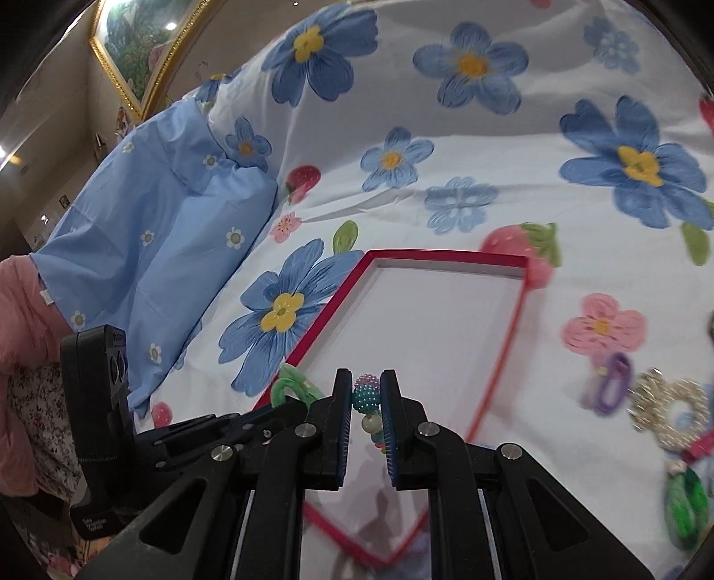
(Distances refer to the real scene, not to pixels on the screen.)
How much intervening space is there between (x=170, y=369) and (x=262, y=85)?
64.7 cm

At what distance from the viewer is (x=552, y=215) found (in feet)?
0.840

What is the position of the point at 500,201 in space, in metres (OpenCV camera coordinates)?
(0.183, -0.139, 0.315)

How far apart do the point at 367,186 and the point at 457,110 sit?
213 mm

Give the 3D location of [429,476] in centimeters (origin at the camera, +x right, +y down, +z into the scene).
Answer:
(1.8, 4.6, 6.2)

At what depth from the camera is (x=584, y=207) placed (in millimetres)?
234

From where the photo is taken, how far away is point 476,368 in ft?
0.712

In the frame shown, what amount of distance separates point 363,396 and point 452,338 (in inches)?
6.14

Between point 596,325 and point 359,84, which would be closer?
point 596,325

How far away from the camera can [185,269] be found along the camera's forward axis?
0.516 m

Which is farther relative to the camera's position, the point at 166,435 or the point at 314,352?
the point at 314,352

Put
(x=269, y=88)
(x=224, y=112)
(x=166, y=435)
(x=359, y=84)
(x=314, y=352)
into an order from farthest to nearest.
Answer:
(x=224, y=112) > (x=269, y=88) > (x=359, y=84) > (x=314, y=352) > (x=166, y=435)

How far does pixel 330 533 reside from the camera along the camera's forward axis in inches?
6.08

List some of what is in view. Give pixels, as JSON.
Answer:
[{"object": "beaded bracelet", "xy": [367, 393]}]

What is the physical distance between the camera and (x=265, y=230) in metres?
0.619

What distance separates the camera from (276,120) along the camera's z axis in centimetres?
48.9

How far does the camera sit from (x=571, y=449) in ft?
0.429

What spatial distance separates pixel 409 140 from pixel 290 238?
0.301 meters
